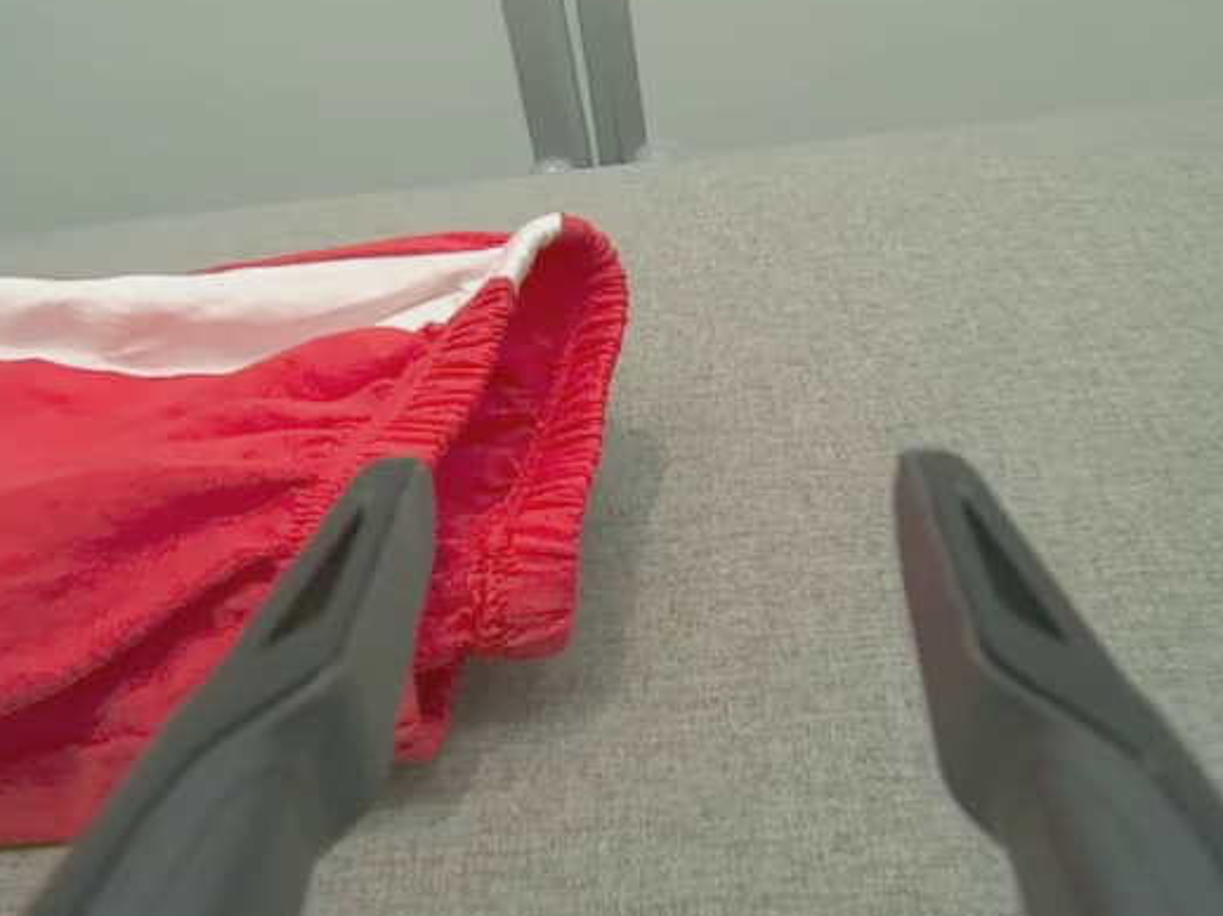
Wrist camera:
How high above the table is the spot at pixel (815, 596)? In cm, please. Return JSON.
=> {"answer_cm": 0.0}
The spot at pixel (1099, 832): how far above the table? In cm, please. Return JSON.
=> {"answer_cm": 11.3}
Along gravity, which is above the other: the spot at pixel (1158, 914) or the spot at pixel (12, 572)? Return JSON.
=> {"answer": "spot at pixel (1158, 914)"}
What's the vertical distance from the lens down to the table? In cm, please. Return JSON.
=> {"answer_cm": 18.2}
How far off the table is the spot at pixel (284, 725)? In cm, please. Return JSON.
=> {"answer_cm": 11.9}
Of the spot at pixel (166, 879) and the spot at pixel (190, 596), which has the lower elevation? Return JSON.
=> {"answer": "spot at pixel (190, 596)"}
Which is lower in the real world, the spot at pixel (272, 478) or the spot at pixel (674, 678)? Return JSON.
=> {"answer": "spot at pixel (674, 678)"}
